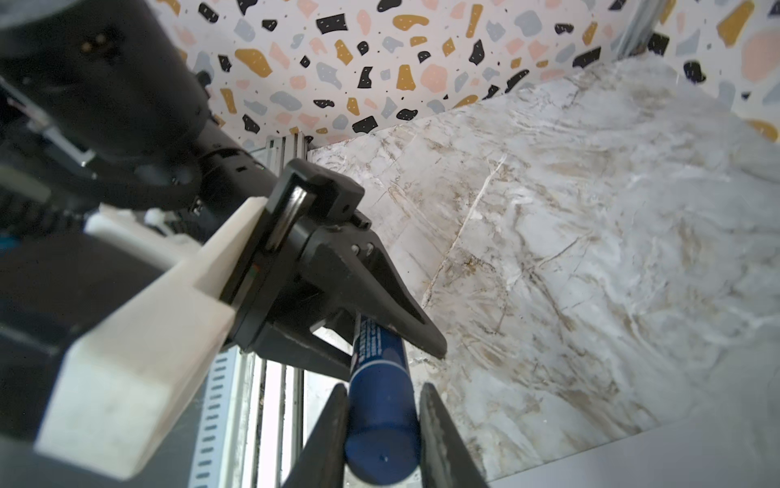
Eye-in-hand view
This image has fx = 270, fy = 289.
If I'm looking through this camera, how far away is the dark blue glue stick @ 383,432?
About 0.072 m from the camera.
